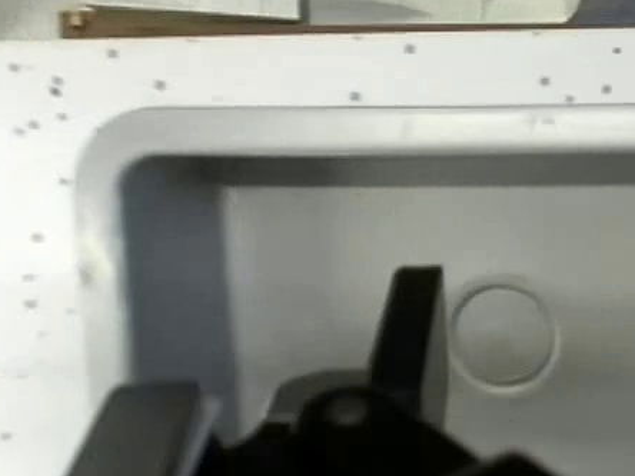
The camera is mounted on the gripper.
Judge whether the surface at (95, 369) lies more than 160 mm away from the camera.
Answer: yes
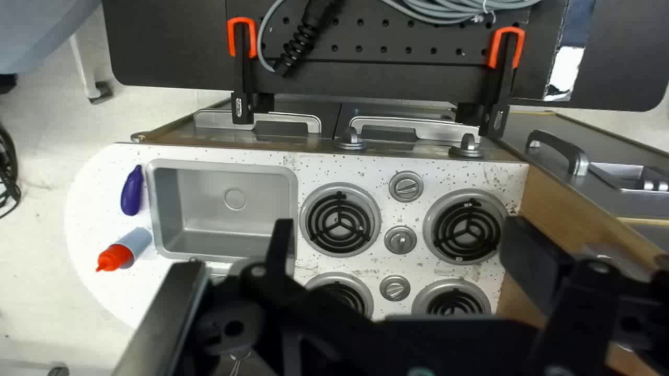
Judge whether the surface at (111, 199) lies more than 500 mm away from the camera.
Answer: yes
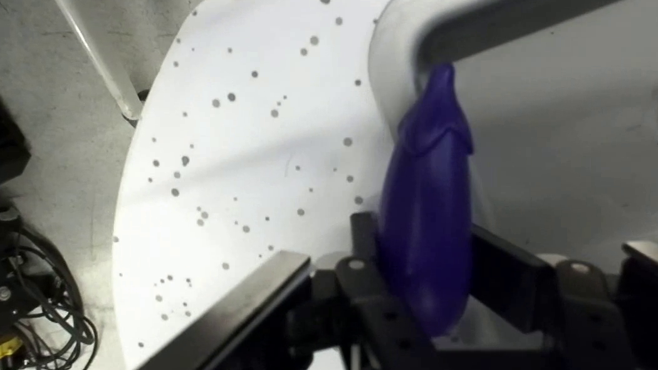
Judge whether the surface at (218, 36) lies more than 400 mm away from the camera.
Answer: no
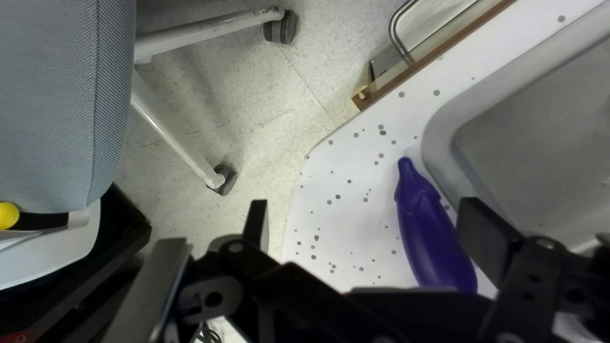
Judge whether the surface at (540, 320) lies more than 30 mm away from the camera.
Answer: yes
